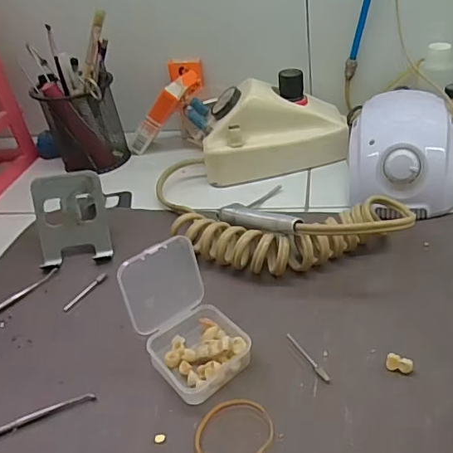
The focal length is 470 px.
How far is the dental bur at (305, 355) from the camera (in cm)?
31.4
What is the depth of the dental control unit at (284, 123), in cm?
52.4
